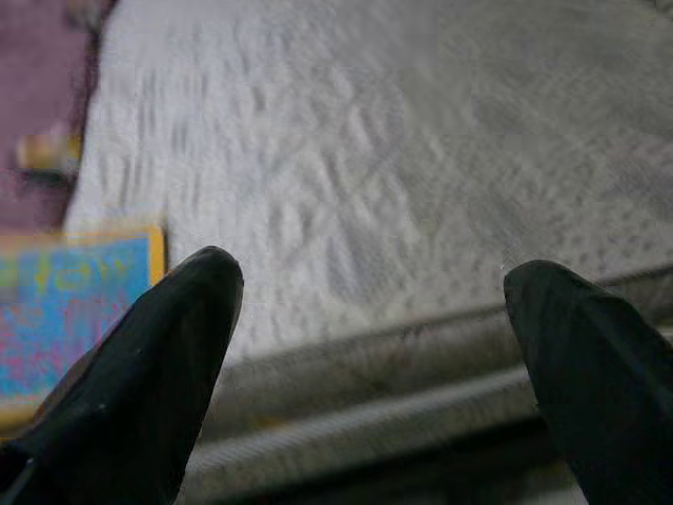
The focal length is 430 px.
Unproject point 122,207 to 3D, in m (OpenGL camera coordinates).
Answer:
(-0.235, 0.046, -0.462)

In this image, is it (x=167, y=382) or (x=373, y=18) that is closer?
(x=167, y=382)

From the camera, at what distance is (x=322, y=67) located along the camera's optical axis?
65.4 centimetres

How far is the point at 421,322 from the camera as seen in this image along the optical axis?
0.34m

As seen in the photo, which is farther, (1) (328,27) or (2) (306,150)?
(1) (328,27)

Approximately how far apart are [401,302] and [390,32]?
57.1 cm

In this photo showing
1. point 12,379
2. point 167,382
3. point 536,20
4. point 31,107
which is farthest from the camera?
point 536,20

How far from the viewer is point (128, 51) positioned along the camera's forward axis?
30.11 inches

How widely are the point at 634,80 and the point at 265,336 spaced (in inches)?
23.41

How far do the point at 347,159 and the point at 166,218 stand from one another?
0.21 metres

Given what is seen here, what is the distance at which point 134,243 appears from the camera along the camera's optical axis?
413mm

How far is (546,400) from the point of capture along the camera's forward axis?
0.09 meters

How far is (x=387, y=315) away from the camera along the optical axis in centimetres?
34.5

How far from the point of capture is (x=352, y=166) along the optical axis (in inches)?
18.78

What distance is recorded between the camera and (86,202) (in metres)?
0.47

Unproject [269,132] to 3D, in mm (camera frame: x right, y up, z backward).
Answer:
(-86, 149, -538)

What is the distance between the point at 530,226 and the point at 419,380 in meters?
0.18
